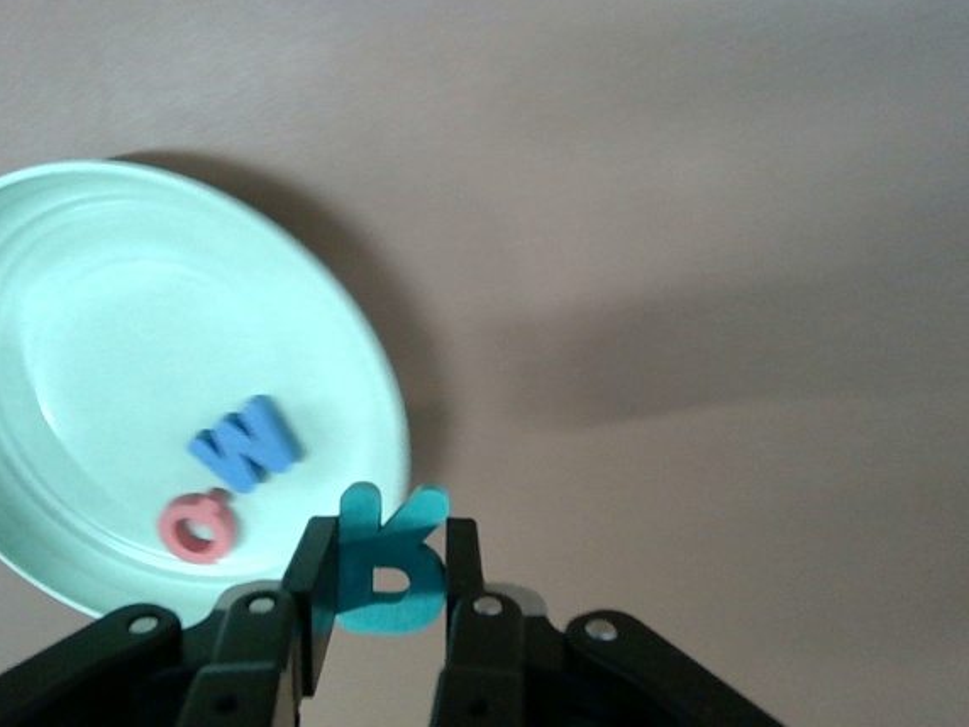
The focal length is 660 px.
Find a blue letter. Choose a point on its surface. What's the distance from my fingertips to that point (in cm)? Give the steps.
Where the fingertips would meet: pixel (391, 575), depth ≈ 16.4 cm
Blue letter: pixel (244, 443), depth ≈ 25.6 cm
Ahead = object depth - fingertip depth = 25.6 - 16.4 = 9.2 cm
Right of the fingertips ≈ -6.3 cm
Down from the fingertips ≈ -1.7 cm
Total distance = √(ahead² + right² + down²) = √(9.2² + (-6.3)² + (-1.7)²) = 11.3 cm
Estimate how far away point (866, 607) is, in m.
0.26
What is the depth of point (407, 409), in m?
0.26
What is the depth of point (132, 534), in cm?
29.2
